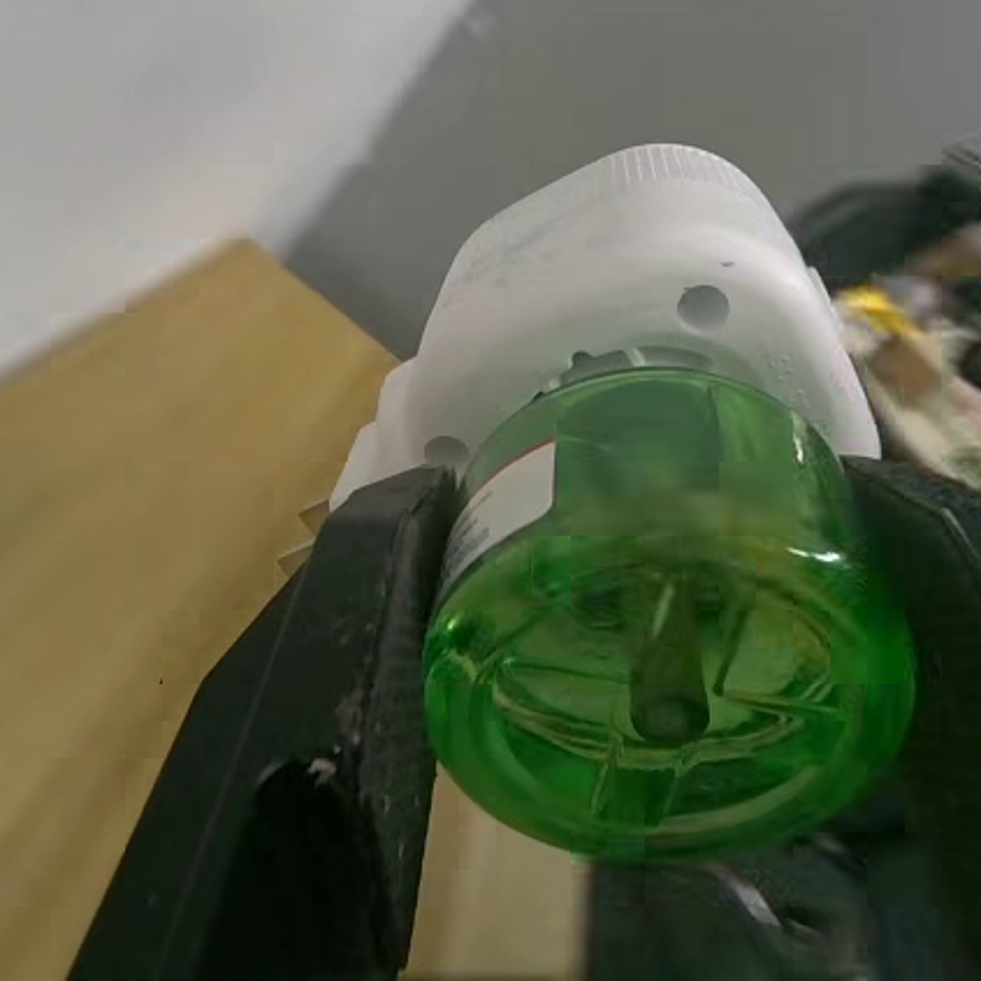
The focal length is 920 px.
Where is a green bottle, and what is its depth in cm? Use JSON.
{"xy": [671, 645], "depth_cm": 7.8}
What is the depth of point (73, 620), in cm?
29.7
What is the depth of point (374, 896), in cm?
6.6
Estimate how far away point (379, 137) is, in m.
0.643
